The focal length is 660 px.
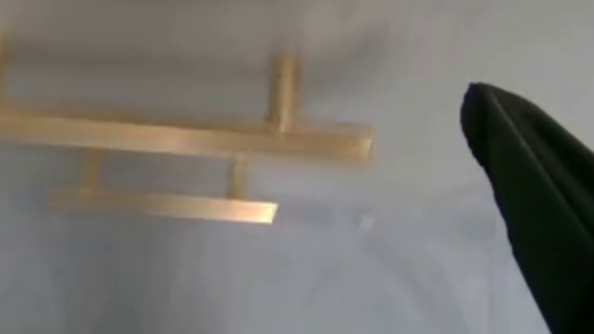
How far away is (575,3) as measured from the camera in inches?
8.01

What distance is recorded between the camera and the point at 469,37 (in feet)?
0.73

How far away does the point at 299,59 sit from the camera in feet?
0.77

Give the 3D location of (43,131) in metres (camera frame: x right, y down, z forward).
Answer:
(-0.084, -0.011, 0.205)

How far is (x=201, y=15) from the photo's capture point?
20.2cm

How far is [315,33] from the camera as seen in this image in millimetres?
216

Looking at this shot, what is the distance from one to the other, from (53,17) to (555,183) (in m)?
0.15

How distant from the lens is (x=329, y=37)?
0.722 feet

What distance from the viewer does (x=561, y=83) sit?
25.7 cm

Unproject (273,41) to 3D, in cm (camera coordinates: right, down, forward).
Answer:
(-0.9, -4.3, 22.1)

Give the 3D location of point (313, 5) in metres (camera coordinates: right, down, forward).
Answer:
(0.004, -0.049, 0.200)

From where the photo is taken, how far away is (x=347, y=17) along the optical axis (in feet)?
0.68

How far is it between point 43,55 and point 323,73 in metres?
0.10

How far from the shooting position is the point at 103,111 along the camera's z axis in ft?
0.88
